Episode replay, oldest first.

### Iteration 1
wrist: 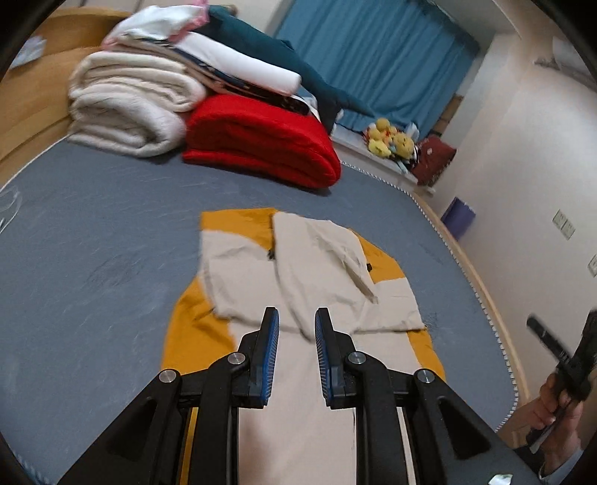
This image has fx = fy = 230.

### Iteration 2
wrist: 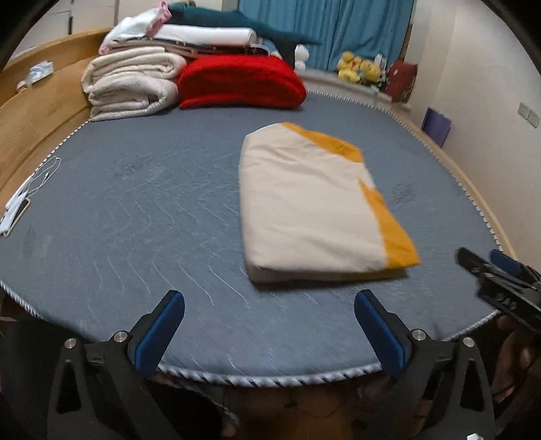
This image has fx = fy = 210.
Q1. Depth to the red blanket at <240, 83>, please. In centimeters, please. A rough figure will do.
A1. About 68 cm.

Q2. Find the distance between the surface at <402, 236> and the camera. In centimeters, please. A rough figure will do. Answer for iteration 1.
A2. About 91 cm.

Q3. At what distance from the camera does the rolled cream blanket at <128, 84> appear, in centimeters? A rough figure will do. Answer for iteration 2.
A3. About 58 cm.

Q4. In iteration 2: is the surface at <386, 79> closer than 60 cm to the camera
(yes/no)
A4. No.

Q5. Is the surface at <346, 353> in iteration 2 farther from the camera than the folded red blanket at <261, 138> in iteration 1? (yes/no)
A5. No.

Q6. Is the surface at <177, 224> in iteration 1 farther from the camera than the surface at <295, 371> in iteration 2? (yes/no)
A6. Yes.

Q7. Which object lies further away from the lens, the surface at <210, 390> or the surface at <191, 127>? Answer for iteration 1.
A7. The surface at <191, 127>.

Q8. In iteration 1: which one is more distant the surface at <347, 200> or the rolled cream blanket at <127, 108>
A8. The surface at <347, 200>.

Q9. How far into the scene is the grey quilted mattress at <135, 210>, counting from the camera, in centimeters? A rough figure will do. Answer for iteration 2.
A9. About 36 cm.

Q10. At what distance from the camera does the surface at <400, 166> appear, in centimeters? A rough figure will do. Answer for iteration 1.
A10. About 138 cm.

